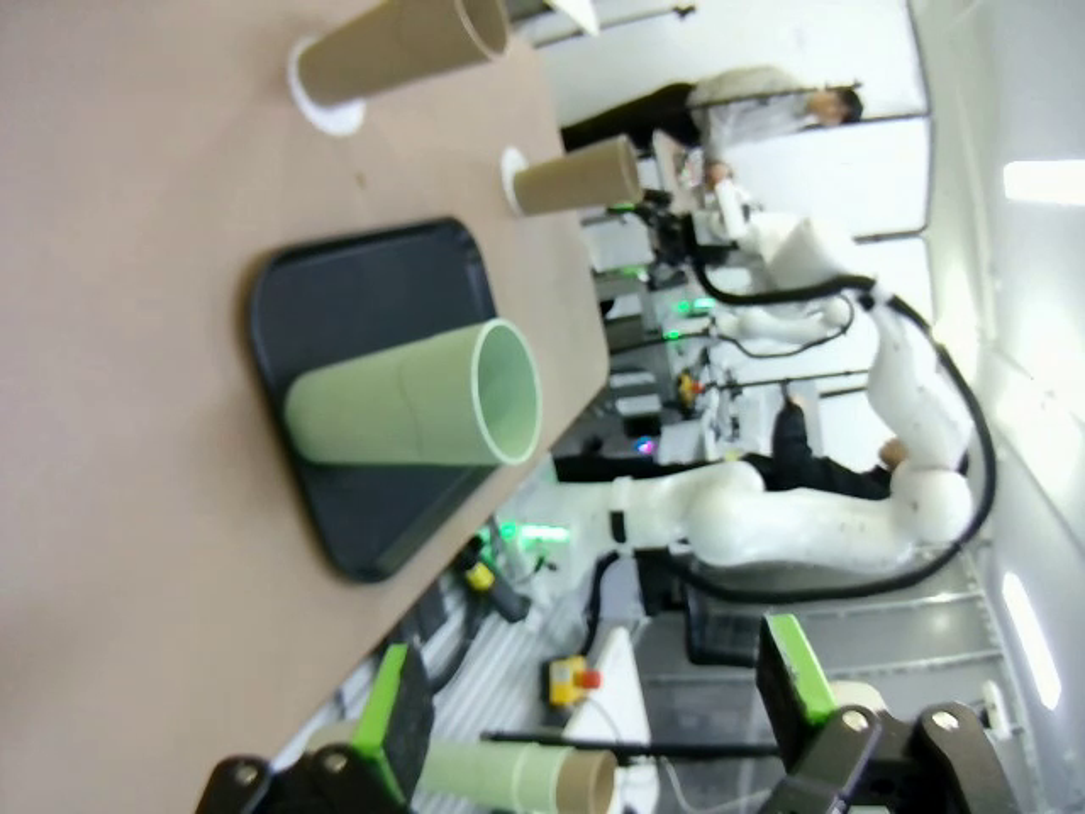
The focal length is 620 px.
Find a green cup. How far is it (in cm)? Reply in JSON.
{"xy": [414, 395], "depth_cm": 34.3}
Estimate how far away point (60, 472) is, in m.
0.25
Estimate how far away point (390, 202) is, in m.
0.53
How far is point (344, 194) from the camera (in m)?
0.48
